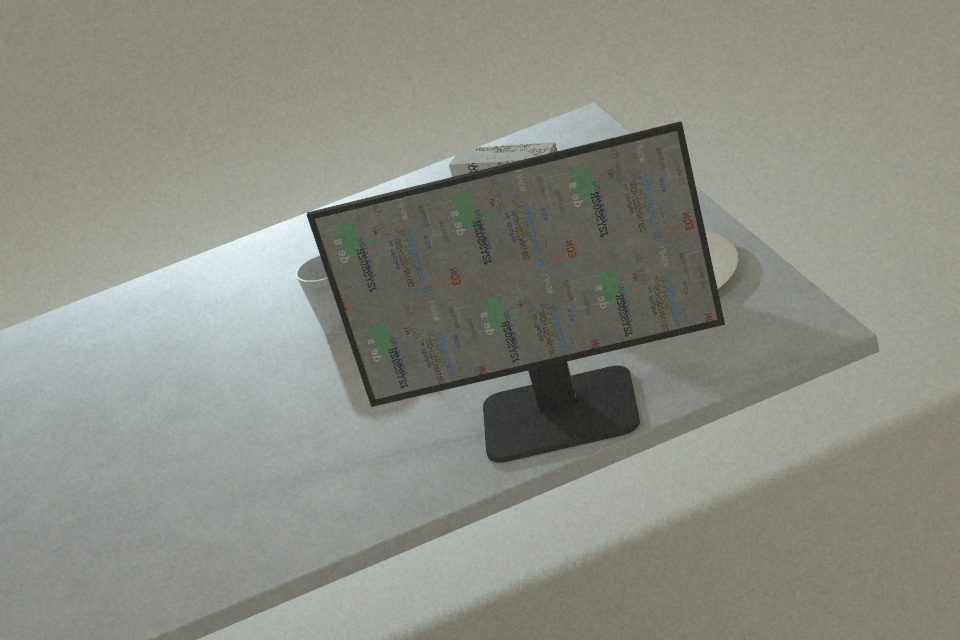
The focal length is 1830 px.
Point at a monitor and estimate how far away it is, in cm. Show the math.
Location: (526, 283)
Endpoints: (352, 351), (711, 263)
Size in pixels = √((711 − 352)² + (351 − 263)²) = 370 px
True size ≈ 51.0 cm
Distance = focal length × true size / size in pixels = 1830 × 51.0 / 370 = 252.2 cm
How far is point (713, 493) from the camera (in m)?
3.403
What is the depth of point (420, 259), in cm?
247.3
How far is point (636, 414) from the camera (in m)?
2.552
